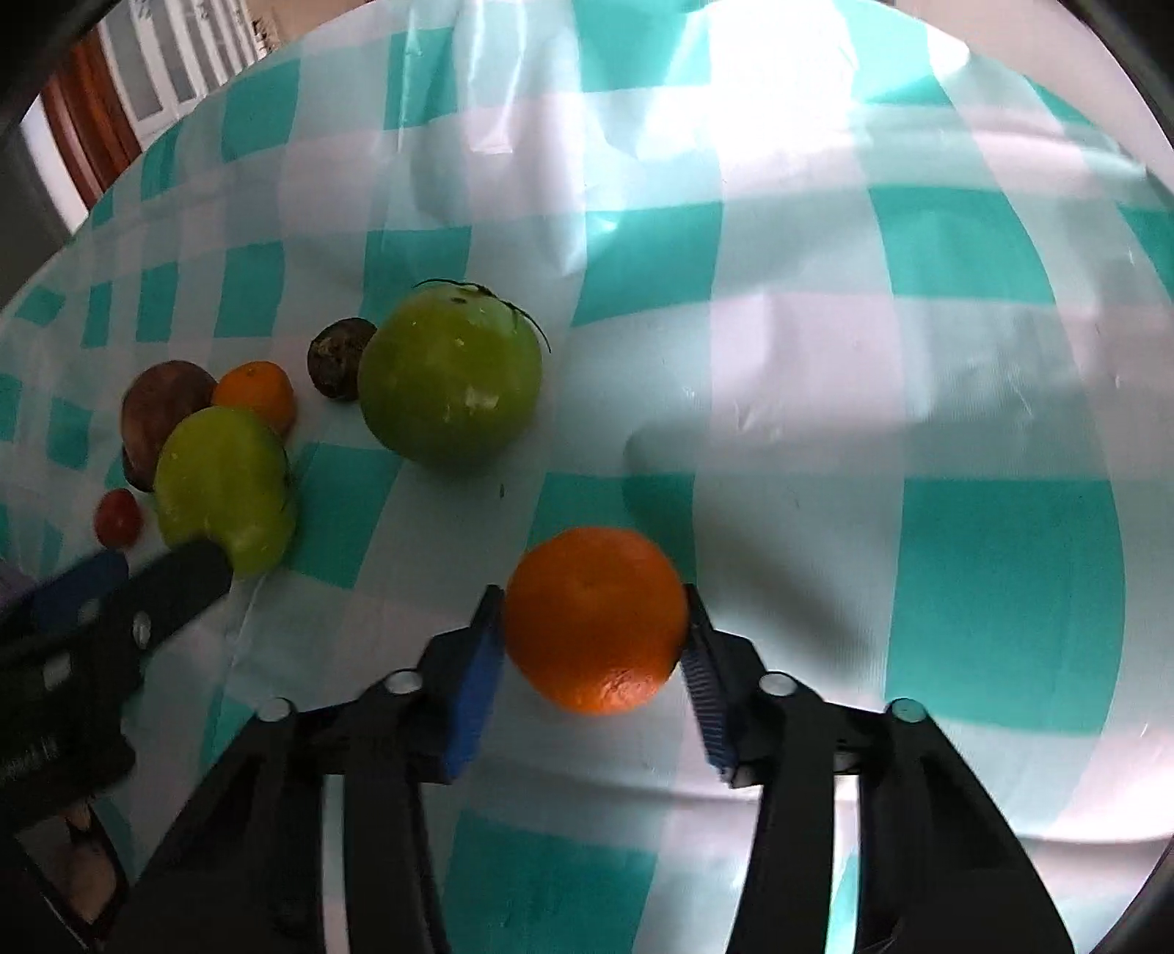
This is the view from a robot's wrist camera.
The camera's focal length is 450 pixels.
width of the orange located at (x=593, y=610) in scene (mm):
43
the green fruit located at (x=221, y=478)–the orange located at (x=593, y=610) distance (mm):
127
